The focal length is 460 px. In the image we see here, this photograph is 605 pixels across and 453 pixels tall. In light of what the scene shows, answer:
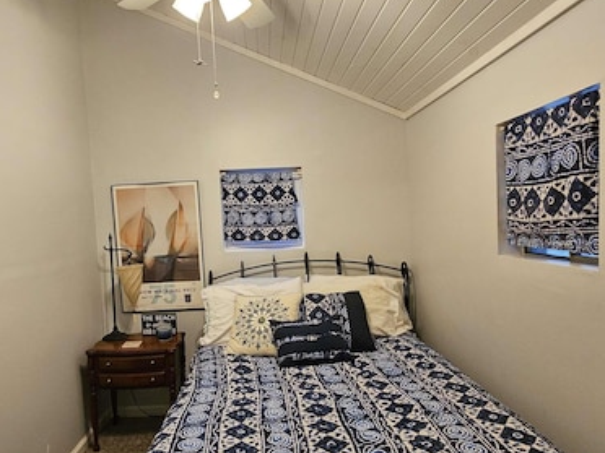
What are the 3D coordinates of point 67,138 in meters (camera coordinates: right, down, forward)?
(-1.50, -0.55, 2.81)

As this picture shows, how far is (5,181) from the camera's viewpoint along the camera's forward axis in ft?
6.72

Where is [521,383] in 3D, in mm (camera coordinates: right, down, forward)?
(999, 739, 2176)

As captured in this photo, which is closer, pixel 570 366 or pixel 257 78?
pixel 570 366

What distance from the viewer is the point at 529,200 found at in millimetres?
2167

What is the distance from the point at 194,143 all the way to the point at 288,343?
1.64m

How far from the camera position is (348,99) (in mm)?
3465

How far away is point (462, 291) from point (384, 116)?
4.79ft

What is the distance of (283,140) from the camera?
11.1 ft

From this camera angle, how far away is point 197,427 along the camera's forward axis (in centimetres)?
170

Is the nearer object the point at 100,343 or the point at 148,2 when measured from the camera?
the point at 148,2

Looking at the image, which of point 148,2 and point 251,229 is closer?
point 148,2

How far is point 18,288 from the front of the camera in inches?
81.9

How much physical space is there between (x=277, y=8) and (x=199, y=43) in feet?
2.50

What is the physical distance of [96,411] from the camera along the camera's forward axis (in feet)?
8.85

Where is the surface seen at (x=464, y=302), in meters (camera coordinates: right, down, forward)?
(0.92, 0.46, 2.74)

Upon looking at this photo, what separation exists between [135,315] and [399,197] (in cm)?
216

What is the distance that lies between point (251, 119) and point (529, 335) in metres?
2.25

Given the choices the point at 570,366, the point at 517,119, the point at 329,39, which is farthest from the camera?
the point at 329,39

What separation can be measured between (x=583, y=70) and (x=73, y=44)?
290 cm

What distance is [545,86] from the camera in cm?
198

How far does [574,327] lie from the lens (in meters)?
1.82

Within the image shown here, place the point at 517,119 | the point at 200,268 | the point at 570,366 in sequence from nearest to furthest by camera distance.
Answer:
1. the point at 570,366
2. the point at 517,119
3. the point at 200,268
